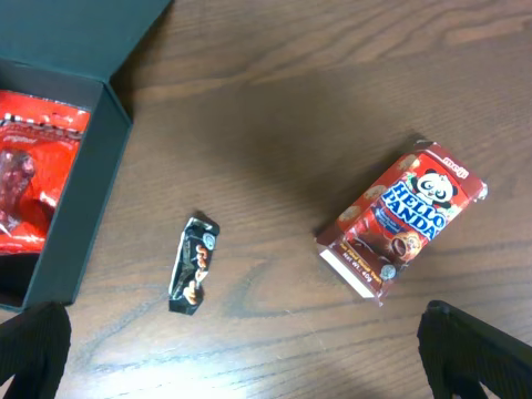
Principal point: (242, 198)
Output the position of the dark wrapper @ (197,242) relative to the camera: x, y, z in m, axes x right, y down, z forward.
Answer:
(-0.039, 0.039, 0.316)
